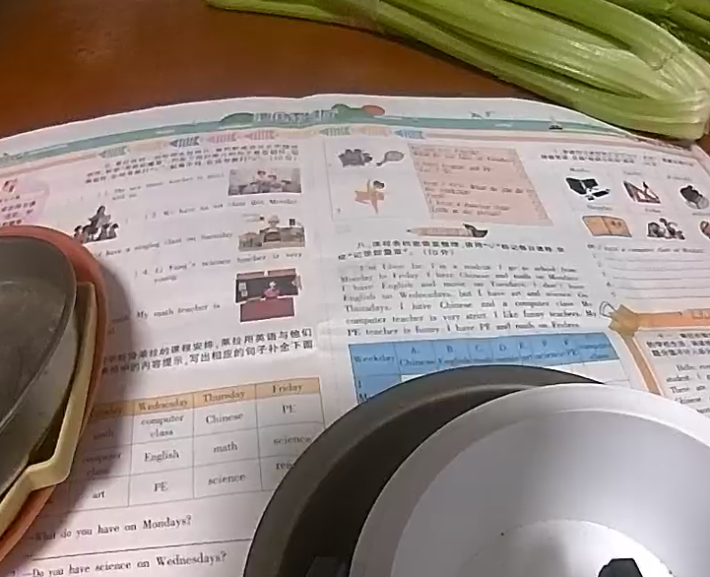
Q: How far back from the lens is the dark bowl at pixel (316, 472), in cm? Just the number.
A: 14.3
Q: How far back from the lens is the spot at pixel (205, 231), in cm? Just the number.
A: 26.4
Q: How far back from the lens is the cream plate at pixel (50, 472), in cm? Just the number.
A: 14.5
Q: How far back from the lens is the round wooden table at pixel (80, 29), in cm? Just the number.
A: 44.9
